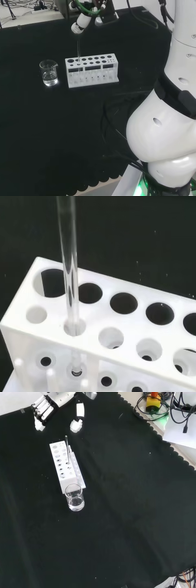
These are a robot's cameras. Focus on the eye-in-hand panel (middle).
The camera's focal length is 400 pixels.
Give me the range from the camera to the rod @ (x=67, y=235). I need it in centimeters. 18.9 cm.
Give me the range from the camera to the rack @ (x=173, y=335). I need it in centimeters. 28.9 cm.
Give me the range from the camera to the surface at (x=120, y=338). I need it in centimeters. 29.6 cm.
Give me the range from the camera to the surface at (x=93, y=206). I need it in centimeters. 48.9 cm.
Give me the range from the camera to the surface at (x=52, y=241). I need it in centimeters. 45.5 cm.
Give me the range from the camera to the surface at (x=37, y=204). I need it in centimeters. 48.9 cm.
